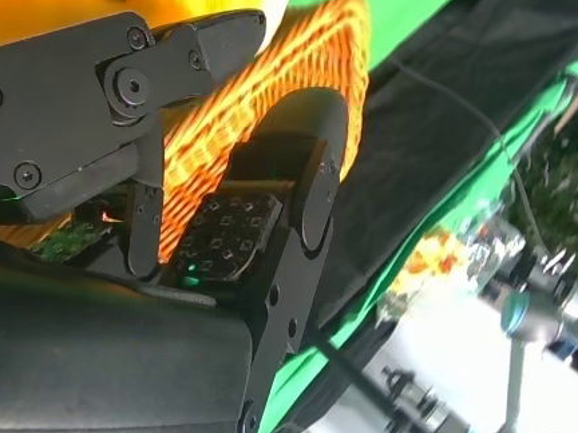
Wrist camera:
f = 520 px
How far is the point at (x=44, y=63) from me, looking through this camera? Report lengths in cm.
9.2 cm
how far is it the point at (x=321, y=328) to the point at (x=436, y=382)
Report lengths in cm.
104.6 cm
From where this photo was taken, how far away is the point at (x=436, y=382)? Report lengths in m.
1.696 m
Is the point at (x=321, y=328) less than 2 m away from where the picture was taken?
Yes
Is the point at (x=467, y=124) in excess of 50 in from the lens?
No
